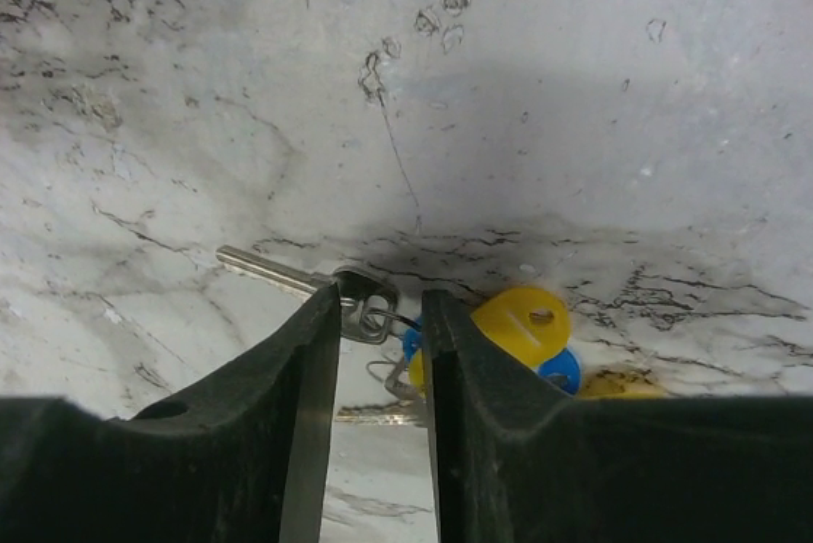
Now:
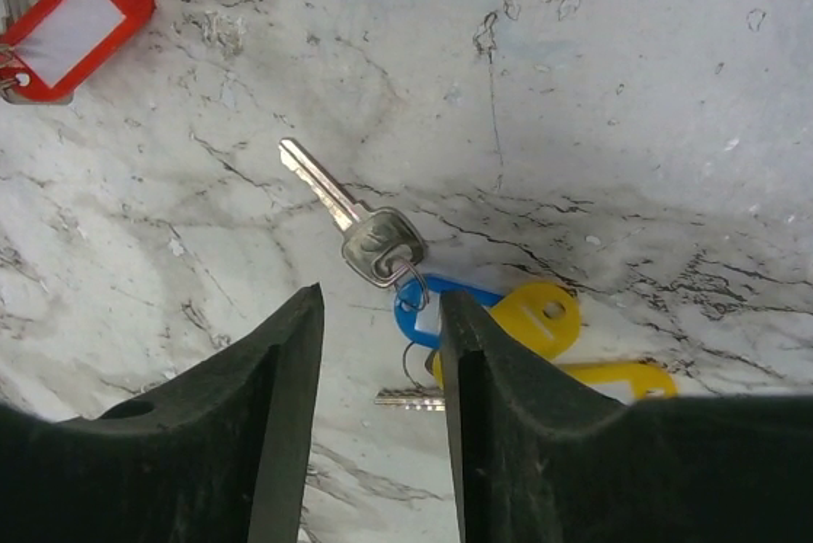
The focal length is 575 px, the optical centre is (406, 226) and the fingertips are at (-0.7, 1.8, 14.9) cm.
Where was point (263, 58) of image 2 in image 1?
[146, 126]
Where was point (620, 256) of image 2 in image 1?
[557, 281]
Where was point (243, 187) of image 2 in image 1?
[162, 253]
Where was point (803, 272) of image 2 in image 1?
[747, 277]
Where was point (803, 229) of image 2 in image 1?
[740, 235]
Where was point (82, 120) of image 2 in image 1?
out of view
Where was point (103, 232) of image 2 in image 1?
[37, 309]
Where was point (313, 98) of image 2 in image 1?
[208, 160]
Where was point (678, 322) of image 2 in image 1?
[628, 335]
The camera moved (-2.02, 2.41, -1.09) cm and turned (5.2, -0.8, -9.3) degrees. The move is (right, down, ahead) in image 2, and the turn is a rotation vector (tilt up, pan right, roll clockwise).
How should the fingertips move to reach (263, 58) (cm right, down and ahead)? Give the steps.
In image 1: (146, 126)
Lens distortion: small
Corrected for the turn = (146, 126) rotated by (-5.2, 0.8, 9.3) degrees = (174, 140)
Parallax in x = 174 - 263 = -89 px
Pixels from centre = 174 - 406 = -232 px
Depth = (focal length * move right - pixels from centre * move ahead) / parallax = (575 * (-2.02) - (-232) * (-1.09)) / (-89) = (-1161.5 - 252.88) / (-89) = -1414.38 / (-89) = 15.9 cm
Right of the camera = (x - centre x) * depth / focal length = (263 - 406) * 15.9 / 575 = -4.0 cm
Down from the camera = (y - centre y) * depth / focal length = (58 - 226) * 15.9 / 575 = -4.6 cm
From the fingertips = (right, down, depth) - fingertips = (-4.0, -4.6, 15.9) - (-0.7, 1.8, 14.9) = (-3.3, -6.4, 1.0) cm
If I closed now, would that point be between the fingertips? no
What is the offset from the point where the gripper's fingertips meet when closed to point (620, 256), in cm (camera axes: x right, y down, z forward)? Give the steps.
In image 1: (557, 281)
Lens distortion: small
Corrected for the turn = (557, 281) rotated by (-5.2, 0.8, 9.3) degrees = (553, 359)
Parallax in y = 359 - 256 = 103 px
Pixels from centre = 359 - 226 = 133 px
Depth = (focal length * move down - pixels from centre * move ahead) / parallax = (575 * 2.41 - 133 * (-1.09)) / 103 = (1385.75 - (-144.97)) / 103 = 1530.72 / 103 = 14.9 cm
Right of the camera = (x - centre x) * depth / focal length = (620 - 406) * 14.9 / 575 = 5.5 cm
Down from the camera = (y - centre y) * depth / focal length = (256 - 226) * 14.9 / 575 = 0.8 cm
From the fingertips = (right, down, depth) - fingertips = (5.5, 0.8, 14.9) - (-0.7, 1.8, 14.9) = (6.2, -1.0, 0.0) cm
If I closed now, would that point be between the fingertips? no
